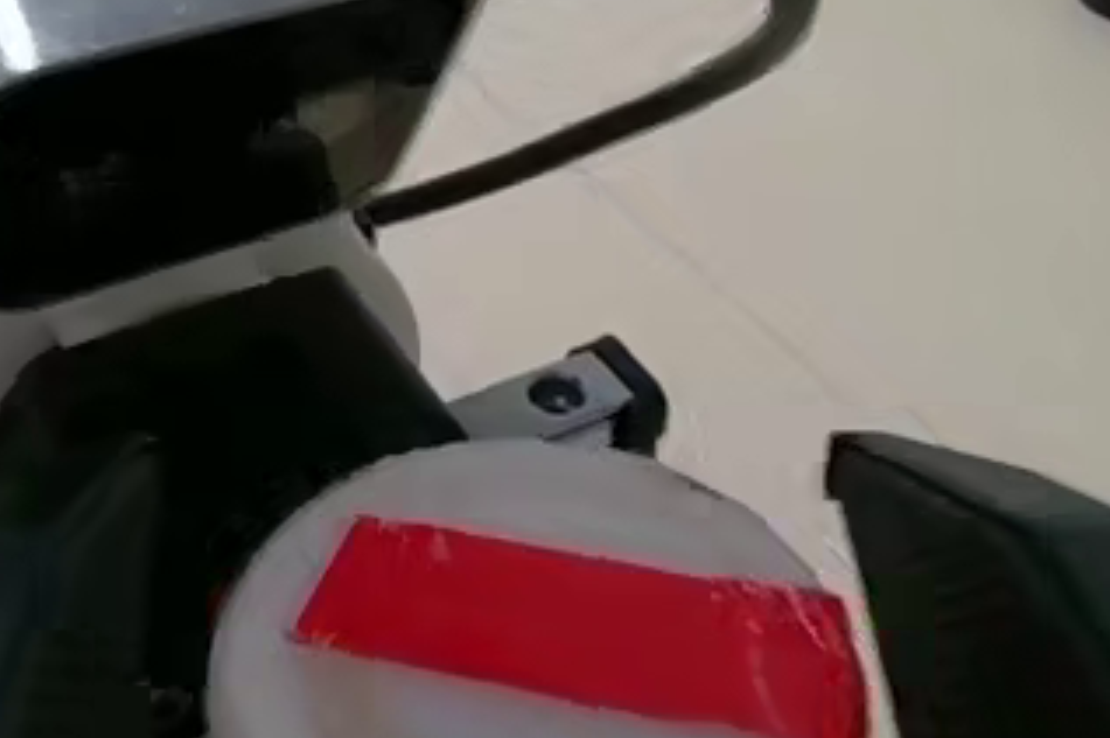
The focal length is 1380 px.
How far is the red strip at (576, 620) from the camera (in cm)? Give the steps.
True size ≈ 3.3 cm
Edges: (335, 558), (864, 695)
Size in pixels = √((864 − 335)² + (695 − 558)²) = 546 px
Distance = focal length × true size / size in pixels = 1380 × 3.3 / 546 = 8.3 cm
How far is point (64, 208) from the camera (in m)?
0.10
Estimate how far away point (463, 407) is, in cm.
15.3
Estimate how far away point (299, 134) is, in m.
0.11
